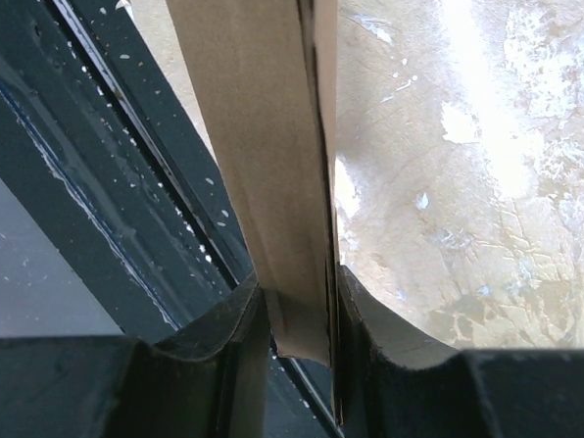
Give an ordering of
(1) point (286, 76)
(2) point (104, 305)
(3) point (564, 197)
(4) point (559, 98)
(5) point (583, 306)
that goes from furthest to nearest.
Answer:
(2) point (104, 305) > (5) point (583, 306) > (3) point (564, 197) > (4) point (559, 98) > (1) point (286, 76)

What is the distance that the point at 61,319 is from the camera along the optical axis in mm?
331

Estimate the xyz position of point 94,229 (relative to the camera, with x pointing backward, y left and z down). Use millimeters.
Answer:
(-282, 142, 8)

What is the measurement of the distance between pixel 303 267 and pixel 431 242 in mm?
163

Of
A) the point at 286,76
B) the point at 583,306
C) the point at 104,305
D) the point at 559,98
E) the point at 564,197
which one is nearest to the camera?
the point at 286,76

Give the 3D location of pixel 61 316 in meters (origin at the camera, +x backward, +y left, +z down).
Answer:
(-0.329, 0.195, 0.082)

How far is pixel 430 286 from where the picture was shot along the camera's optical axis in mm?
254

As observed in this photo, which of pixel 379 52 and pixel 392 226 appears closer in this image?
pixel 379 52

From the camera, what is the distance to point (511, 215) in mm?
221

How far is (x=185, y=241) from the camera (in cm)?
27.5

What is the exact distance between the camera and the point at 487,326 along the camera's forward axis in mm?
258

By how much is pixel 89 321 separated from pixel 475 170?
316 mm

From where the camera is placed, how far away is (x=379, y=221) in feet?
0.792

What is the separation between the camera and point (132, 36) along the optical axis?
226mm

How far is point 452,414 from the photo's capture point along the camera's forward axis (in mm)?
34

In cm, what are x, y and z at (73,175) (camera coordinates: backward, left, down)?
(-26.8, 15.0, -2.9)

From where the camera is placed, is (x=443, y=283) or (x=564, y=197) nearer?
(x=564, y=197)

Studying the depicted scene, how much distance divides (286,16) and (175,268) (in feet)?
0.817

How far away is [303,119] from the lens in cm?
7.4

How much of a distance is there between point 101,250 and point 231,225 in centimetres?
10.3

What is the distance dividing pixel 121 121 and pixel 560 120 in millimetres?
252

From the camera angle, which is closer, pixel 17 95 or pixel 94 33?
pixel 94 33

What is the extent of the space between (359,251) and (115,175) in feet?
0.560
